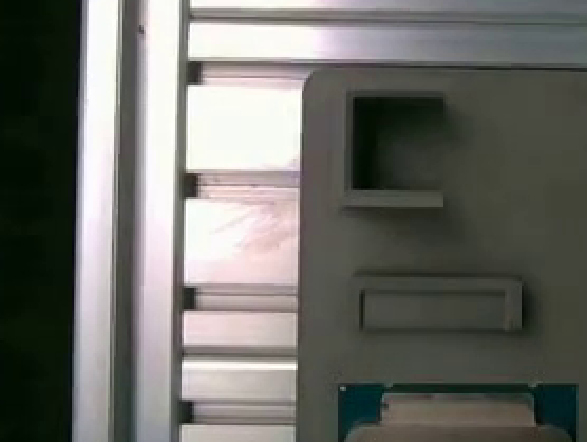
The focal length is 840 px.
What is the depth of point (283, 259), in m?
0.30
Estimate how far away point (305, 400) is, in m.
0.29
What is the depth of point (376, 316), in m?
0.28
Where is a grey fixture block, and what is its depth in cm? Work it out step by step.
Location: (406, 303)
Opposite edges: (357, 302), (520, 305)
Size in the image = √((520 − 357)² + (305 − 302)²) = 163 px
Physical size ≈ 5.4 cm
Depth = focal length × physical size / size in the image = 840 × 5.4 / 163 = 27.8 cm
